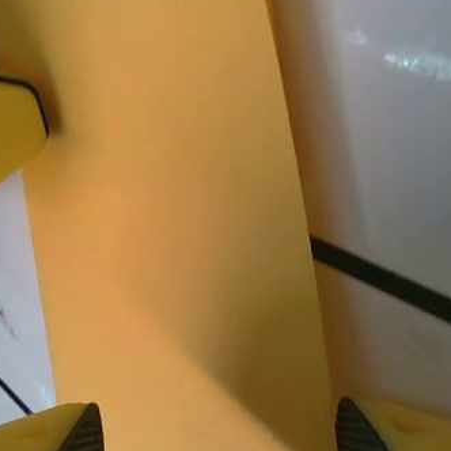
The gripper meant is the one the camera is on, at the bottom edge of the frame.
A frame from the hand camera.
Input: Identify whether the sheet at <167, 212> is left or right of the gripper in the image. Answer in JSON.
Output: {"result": "left"}
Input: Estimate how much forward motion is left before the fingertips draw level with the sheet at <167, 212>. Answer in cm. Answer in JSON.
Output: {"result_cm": 3.6}
